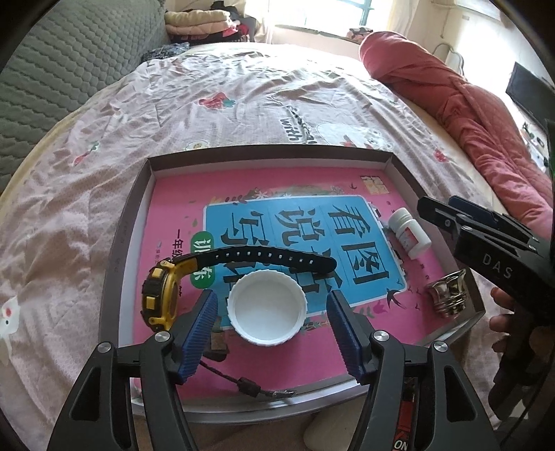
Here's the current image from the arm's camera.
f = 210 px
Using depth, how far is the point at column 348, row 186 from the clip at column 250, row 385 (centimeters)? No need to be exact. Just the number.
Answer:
21
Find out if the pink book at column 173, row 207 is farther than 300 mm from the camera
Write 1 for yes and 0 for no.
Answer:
0
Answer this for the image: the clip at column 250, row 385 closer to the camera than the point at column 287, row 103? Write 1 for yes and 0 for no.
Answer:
1
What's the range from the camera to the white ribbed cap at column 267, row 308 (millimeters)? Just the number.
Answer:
131
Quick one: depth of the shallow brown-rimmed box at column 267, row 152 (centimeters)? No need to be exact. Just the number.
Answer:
22
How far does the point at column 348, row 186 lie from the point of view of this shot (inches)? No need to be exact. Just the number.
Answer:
9
